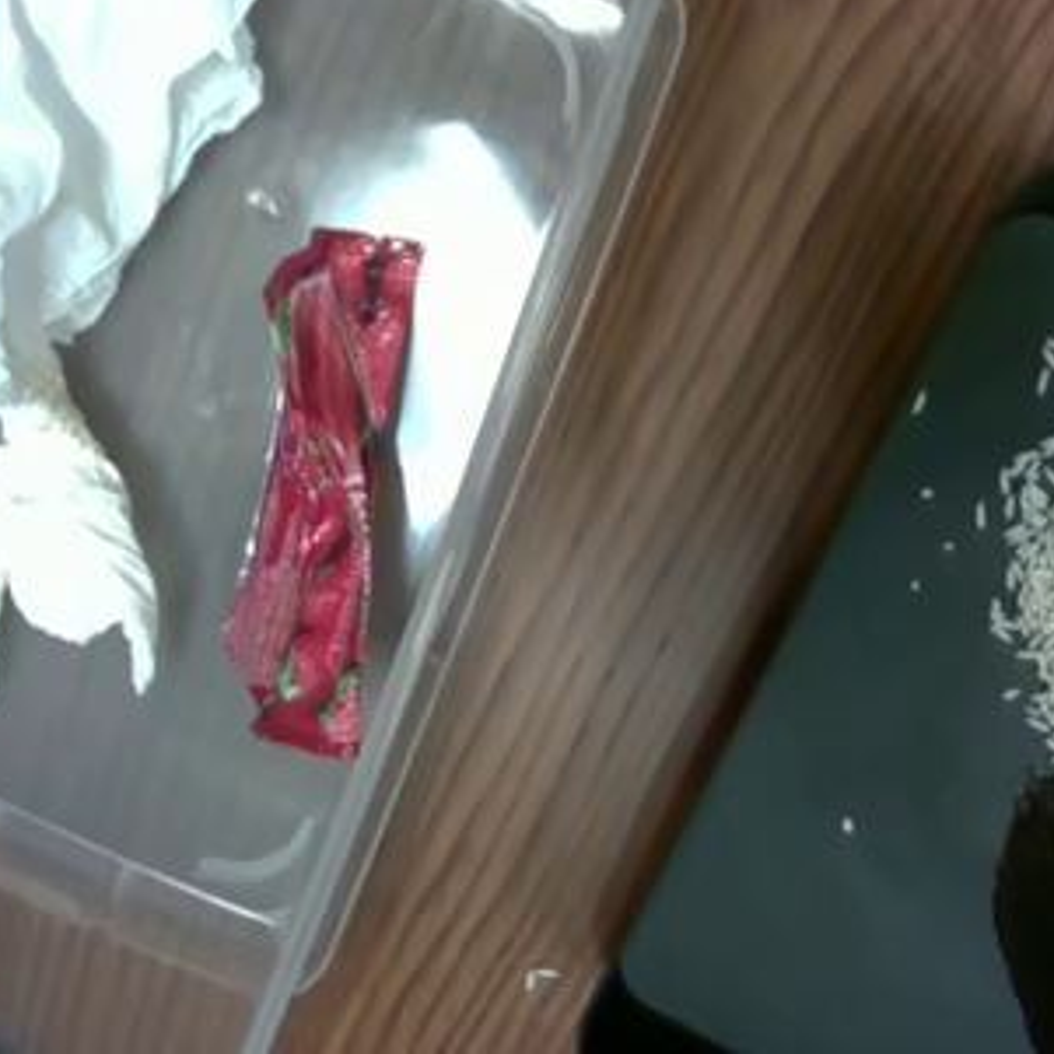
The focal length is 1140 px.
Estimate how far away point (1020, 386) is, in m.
0.296
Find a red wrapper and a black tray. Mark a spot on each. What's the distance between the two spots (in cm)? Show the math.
Red wrapper: at (337, 295), depth ~ 30.5 cm
Black tray: at (814, 936), depth ~ 32.0 cm
Offset in the image plane ~ 22.3 cm
Depth offset = 32.0 - 30.5 = 1.5 cm
Total distance = sqrt(offset in the image plane**2 + depth offset**2) = sqrt(22.3**2 + 1.5**2) = 22.4 cm
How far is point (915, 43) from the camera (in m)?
0.297
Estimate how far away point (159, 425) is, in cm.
34.0
